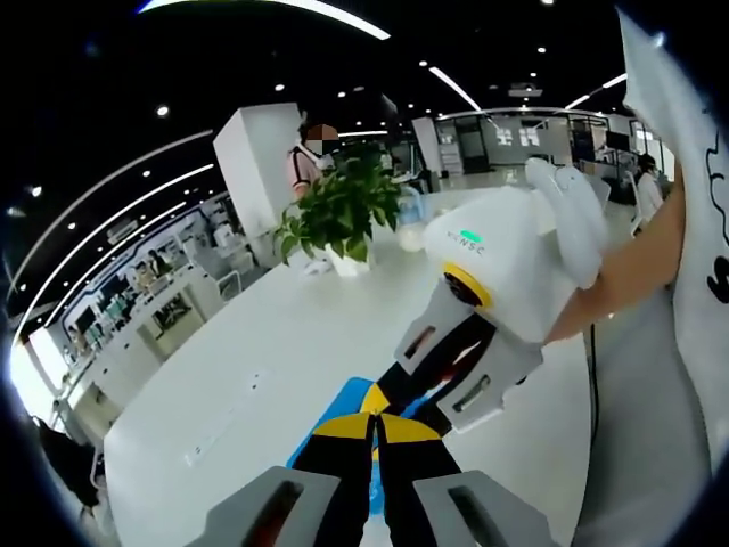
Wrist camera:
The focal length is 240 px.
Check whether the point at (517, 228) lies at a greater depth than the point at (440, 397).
no
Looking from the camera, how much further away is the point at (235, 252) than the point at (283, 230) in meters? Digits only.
1.866
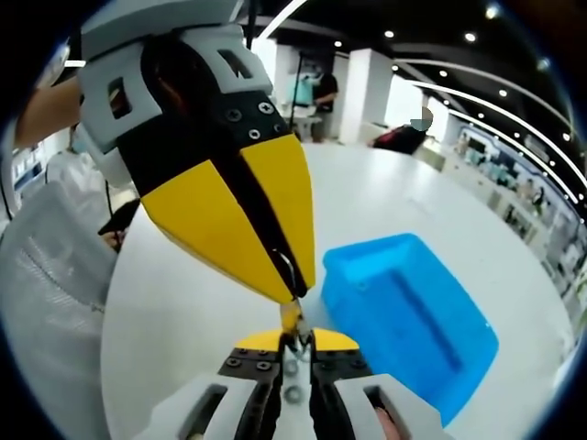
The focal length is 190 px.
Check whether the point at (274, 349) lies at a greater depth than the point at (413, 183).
no
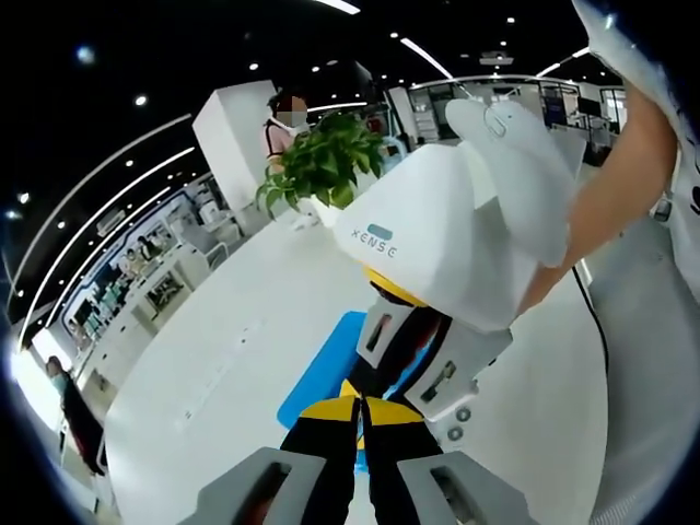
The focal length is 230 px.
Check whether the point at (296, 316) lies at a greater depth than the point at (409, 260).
yes
